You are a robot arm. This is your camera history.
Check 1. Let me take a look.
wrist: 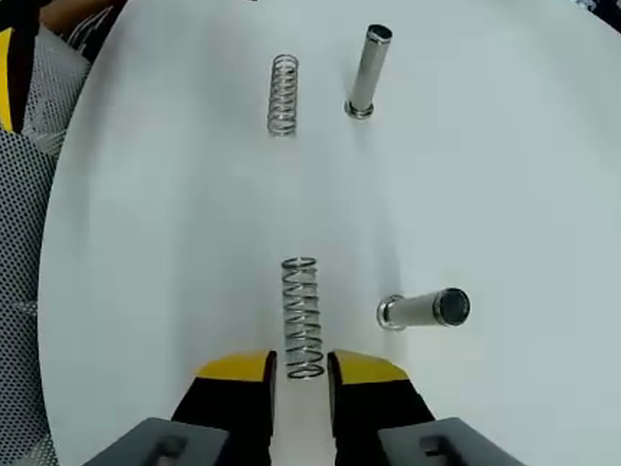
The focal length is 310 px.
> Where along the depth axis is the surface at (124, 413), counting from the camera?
4.1 in
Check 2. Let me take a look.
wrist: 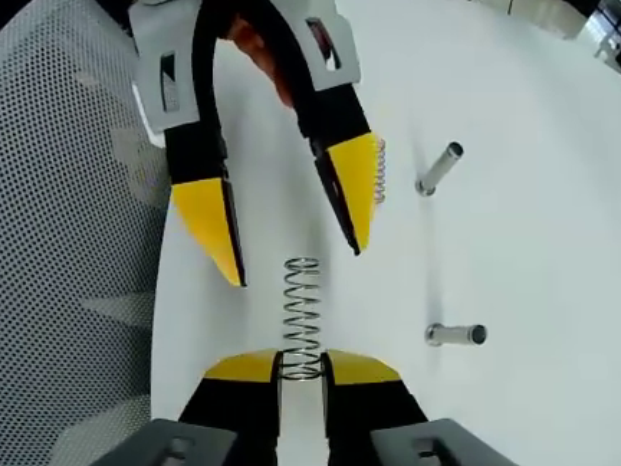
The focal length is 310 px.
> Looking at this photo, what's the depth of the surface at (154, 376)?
6.8 in
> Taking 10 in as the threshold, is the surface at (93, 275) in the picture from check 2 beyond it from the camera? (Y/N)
N
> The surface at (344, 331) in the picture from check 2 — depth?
7.7 in
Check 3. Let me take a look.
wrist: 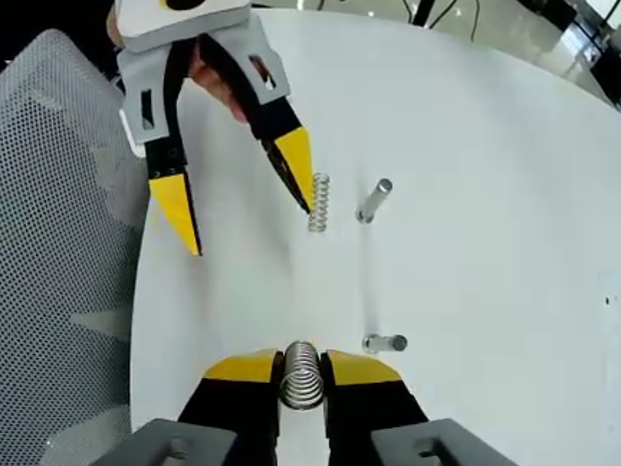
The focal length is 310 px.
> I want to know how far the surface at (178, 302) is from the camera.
9.0 in
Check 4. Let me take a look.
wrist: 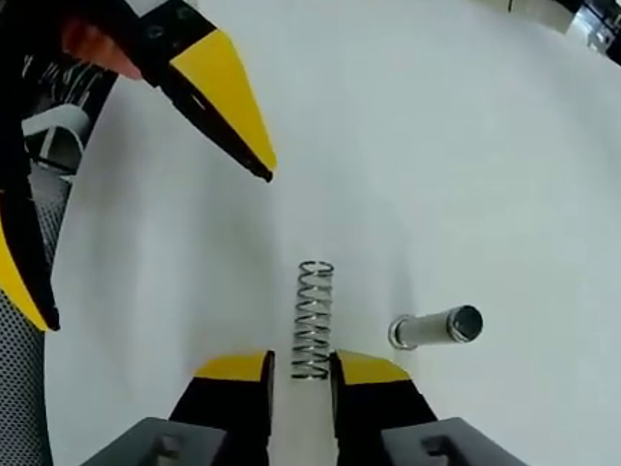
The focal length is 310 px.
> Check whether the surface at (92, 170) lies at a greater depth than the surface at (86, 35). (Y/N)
Y
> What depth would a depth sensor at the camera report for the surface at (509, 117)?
8.0 in
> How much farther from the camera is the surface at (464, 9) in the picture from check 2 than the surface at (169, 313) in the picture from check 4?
9.1 in
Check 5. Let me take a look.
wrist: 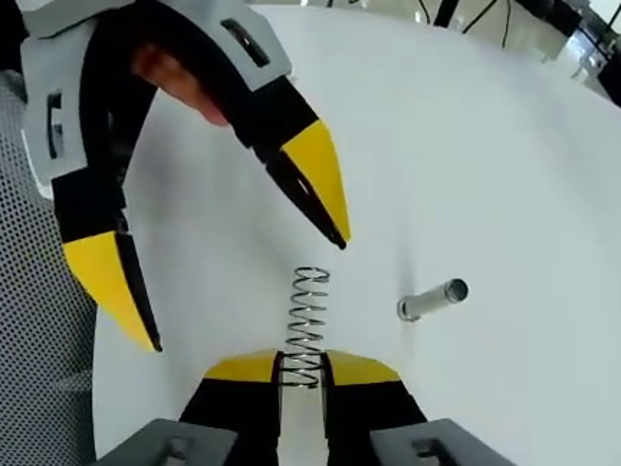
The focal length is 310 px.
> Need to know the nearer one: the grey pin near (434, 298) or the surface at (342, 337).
the grey pin near (434, 298)
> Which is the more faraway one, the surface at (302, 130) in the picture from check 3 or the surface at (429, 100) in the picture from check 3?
the surface at (429, 100) in the picture from check 3
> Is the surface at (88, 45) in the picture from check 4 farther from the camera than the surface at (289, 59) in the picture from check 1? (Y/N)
N
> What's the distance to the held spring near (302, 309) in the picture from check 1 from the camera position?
5.2 in
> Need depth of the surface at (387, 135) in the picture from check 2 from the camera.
10.1 in
